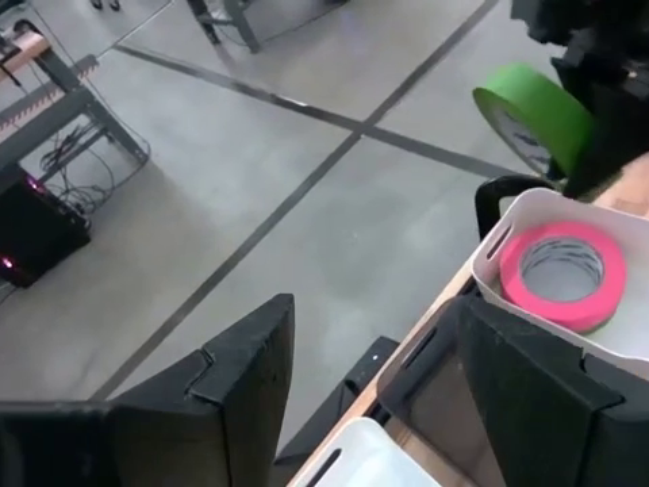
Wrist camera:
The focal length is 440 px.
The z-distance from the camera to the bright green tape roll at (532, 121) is 26.9 centimetres.
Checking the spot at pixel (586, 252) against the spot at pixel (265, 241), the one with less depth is the spot at pixel (586, 252).
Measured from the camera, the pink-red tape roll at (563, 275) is 47.5 centimetres away.
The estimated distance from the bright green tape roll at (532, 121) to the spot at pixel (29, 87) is 376.8 centimetres.
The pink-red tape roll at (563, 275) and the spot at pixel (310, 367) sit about 116.8 centimetres from each other.
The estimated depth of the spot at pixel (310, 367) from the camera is 152.8 centimetres.
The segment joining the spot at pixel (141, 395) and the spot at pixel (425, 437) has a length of 44.3 centimetres.
